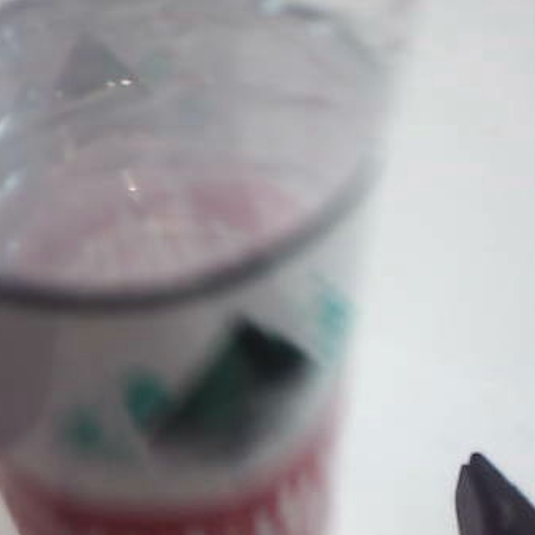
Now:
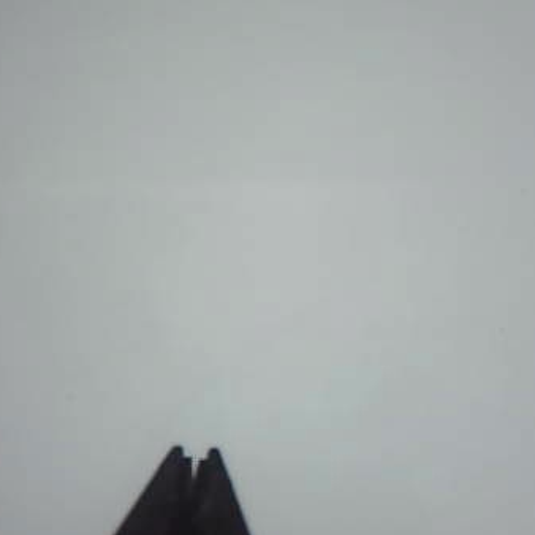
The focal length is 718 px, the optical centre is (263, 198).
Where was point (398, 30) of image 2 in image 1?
out of view
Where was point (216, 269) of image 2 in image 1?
out of view
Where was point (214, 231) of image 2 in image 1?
out of view
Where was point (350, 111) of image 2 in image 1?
out of view
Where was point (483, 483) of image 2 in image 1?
out of view
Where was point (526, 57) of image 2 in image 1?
out of view
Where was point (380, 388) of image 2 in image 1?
out of view
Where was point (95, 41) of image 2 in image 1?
out of view
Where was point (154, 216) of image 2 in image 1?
out of view
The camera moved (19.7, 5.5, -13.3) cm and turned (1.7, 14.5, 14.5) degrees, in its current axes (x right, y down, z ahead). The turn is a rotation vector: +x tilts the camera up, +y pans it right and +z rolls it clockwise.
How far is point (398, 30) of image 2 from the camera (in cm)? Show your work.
Same point in image 1: out of view, so can't triangulate
Estimated depth ~ 45.0 cm
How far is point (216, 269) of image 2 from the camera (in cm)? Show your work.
Same point in image 1: out of view, so can't triangulate
Estimated depth ~ 29.0 cm
